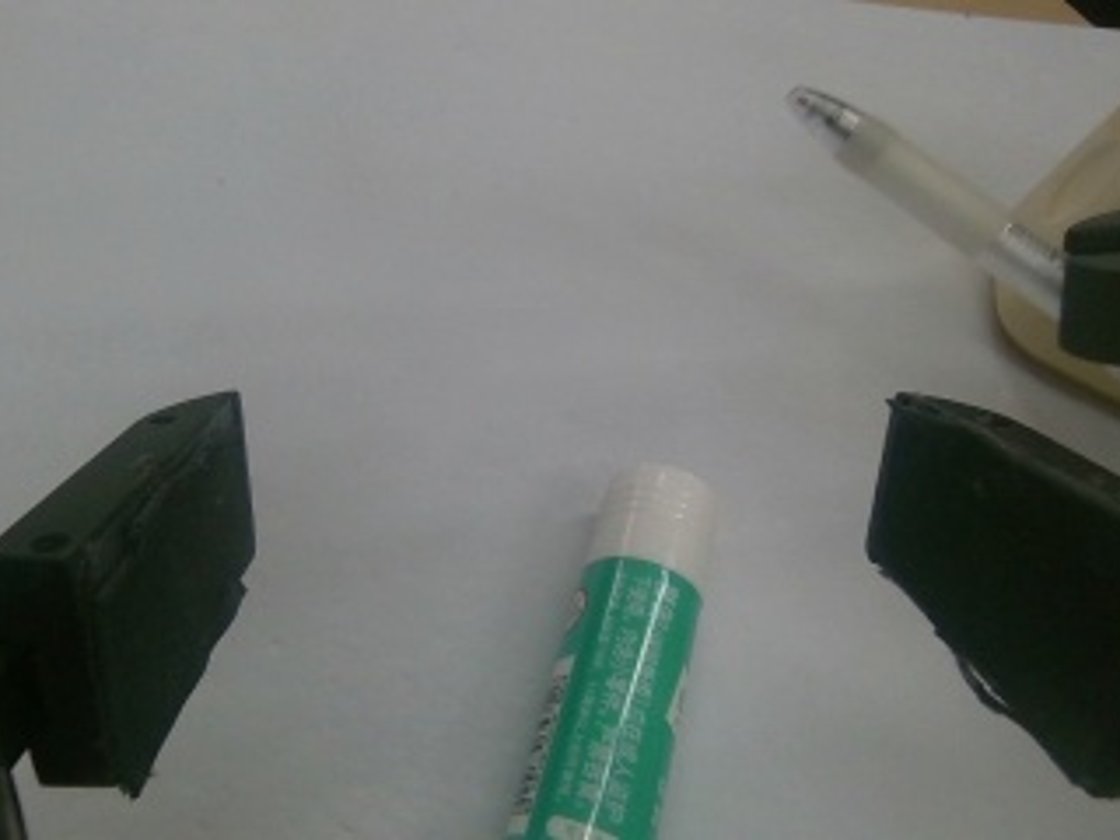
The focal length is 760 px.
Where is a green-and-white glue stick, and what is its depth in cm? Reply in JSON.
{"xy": [610, 722], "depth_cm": 13.1}
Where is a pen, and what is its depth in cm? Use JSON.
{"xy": [932, 194], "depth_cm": 16.7}
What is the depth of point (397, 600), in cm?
15.9
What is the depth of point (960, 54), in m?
0.41
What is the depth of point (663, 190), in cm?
26.6
